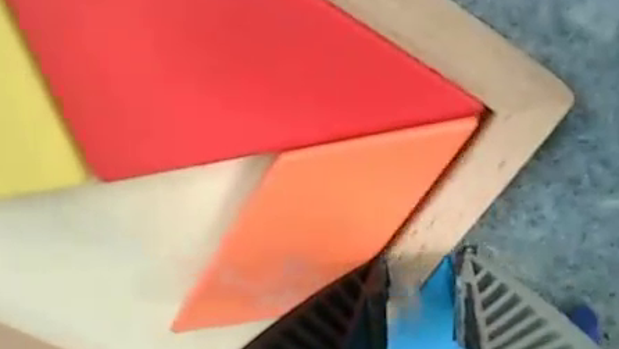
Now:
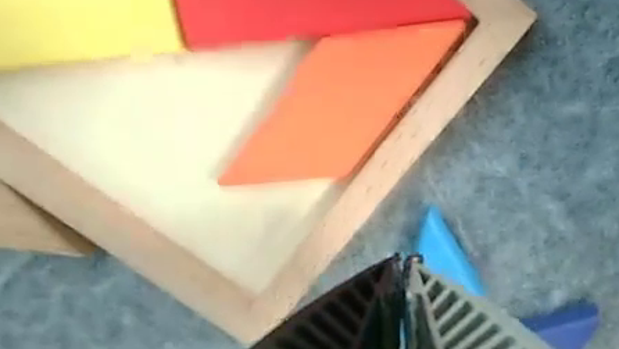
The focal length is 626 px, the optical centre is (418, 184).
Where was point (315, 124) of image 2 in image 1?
[284, 254]
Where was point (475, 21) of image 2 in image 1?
[490, 113]
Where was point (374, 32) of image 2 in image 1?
[352, 139]
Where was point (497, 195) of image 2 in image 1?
hidden
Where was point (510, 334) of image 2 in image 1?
on the gripper
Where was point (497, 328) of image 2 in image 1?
on the gripper
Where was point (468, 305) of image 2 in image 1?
on the gripper
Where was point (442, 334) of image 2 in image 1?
on the gripper
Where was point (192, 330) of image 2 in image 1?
out of view
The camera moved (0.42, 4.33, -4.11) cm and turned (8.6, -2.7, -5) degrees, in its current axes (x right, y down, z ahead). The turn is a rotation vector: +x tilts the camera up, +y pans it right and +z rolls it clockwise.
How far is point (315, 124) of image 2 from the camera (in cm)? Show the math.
Same point in image 1: (284, 254)
Lens distortion: small
Corrected for the turn = (284, 254) rotated by (-8.6, 2.7, 5) degrees = (302, 339)
Parallax in y = 339 - 124 = 215 px
Pixels from centre = 339 - 184 = 155 px
Depth = (focal length * move down - pixels from centre * move ahead) / parallax = (626 * 4.33 - 155 * (-4.11)) / 215 = (2710.58 - (-637.05)) / 215 = 3347.63 / 215 = 15.6 cm
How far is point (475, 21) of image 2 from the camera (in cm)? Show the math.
Same point in image 1: (490, 113)
Lens distortion: small
Corrected for the turn = (490, 113) rotated by (-8.6, 2.7, 5) degrees = (521, 215)
Parallax in y = 215 - 21 = 194 px
Pixels from centre = 215 - 184 = 31 px
Depth = (focal length * move down - pixels from centre * move ahead) / parallax = (626 * 4.33 - 31 * (-4.11)) / 194 = (2710.58 - (-127.41)) / 194 = 2837.99 / 194 = 14.6 cm
